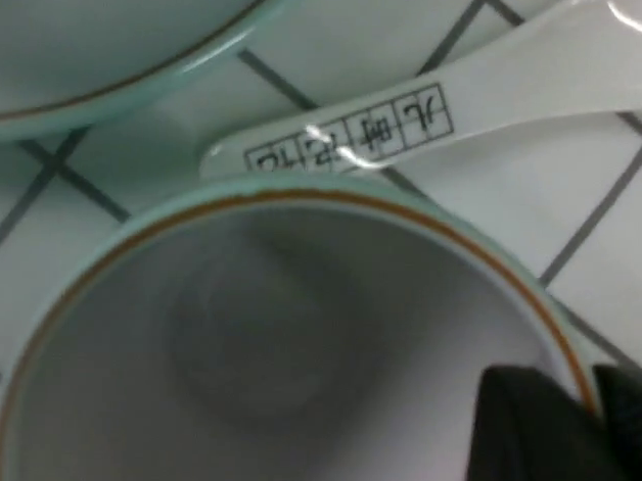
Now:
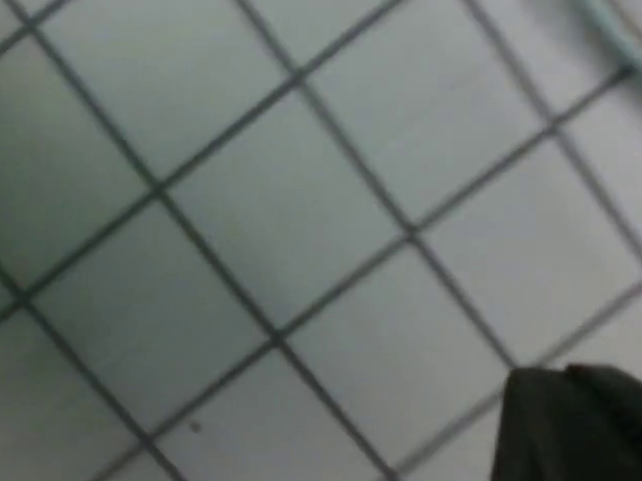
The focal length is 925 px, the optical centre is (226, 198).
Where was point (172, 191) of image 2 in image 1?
out of view
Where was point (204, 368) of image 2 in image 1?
out of view
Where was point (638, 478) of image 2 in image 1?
on the gripper
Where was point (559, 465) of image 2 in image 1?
on the gripper
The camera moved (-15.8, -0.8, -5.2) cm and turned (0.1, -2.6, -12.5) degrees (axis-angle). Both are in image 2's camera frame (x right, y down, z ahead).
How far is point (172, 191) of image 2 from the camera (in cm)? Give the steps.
Same point in image 1: out of view, so can't triangulate
Estimated depth ≈ 22.4 cm
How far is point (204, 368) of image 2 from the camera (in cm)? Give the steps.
Same point in image 1: out of view, so can't triangulate
Estimated depth ≈ 23.2 cm
